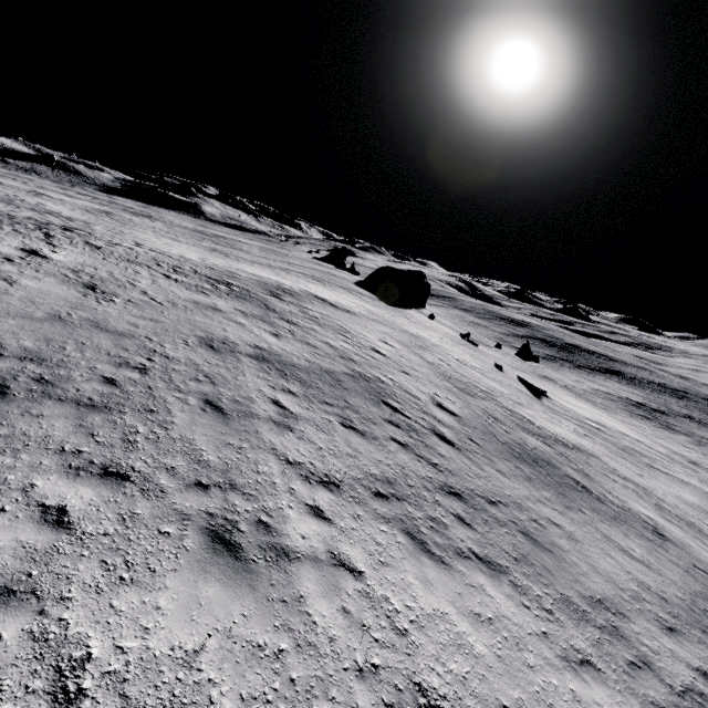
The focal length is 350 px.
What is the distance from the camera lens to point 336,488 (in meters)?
7.98

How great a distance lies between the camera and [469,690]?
5.12 metres

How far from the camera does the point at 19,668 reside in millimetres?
3459

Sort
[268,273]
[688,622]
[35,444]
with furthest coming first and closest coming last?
[268,273]
[688,622]
[35,444]

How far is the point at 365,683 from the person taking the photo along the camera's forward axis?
4543mm

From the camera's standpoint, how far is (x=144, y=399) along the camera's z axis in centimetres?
823

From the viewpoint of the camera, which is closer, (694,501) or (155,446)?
(155,446)

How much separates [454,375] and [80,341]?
61.9 feet

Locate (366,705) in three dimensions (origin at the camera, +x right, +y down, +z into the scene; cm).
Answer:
(16, 429, 433)

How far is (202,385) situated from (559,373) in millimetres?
70150

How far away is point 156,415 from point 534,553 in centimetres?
993

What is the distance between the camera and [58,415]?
682cm

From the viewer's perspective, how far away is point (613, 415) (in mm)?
46438

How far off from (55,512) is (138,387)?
3955mm

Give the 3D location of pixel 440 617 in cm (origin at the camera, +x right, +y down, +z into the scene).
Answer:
(148, 451, 605)

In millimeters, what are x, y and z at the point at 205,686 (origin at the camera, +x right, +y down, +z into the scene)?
(-1625, 3630, 3865)

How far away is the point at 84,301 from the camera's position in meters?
12.4

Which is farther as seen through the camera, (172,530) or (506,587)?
(506,587)

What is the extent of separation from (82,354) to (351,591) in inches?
338

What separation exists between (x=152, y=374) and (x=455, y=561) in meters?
8.65

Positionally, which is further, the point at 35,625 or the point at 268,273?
the point at 268,273

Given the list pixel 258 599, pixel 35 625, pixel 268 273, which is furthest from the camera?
pixel 268 273

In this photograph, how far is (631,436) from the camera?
3475 centimetres
